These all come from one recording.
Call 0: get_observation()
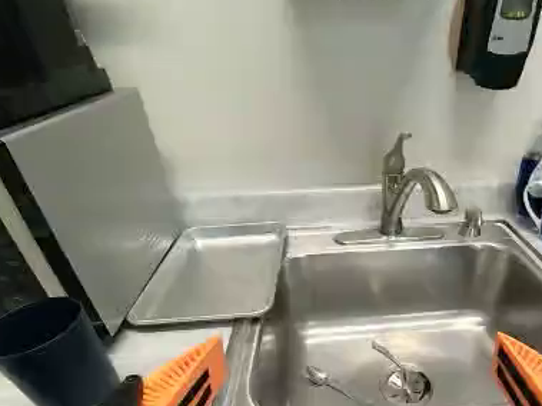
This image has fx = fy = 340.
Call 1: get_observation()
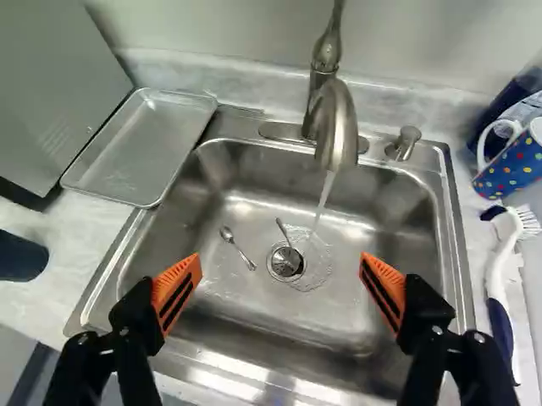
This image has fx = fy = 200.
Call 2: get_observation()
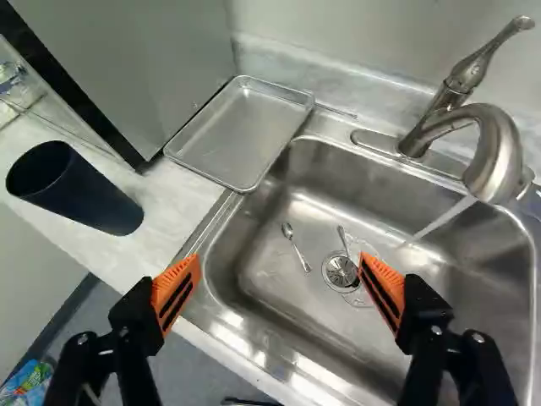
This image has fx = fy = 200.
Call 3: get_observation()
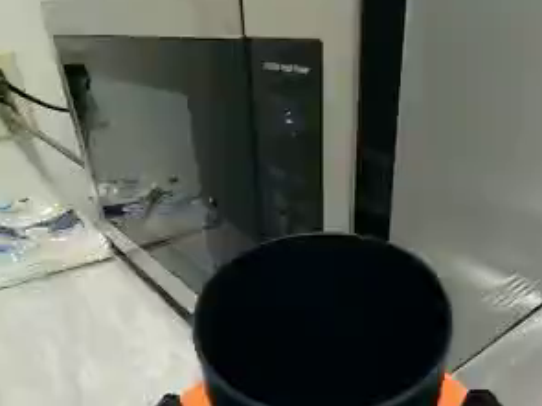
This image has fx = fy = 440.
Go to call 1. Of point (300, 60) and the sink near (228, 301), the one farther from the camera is the sink near (228, 301).
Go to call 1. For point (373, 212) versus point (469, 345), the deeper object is point (373, 212).
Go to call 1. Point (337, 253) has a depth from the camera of 58.8 centimetres.
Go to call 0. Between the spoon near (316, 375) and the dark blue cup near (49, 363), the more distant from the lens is the spoon.
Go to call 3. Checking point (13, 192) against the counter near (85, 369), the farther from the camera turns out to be point (13, 192).
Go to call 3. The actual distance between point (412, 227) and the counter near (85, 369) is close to 40.7 centimetres.
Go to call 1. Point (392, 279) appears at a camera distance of 13.9 centimetres.
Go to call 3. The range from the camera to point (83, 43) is 50.5 centimetres.
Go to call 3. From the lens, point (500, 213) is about 31.9 centimetres away.
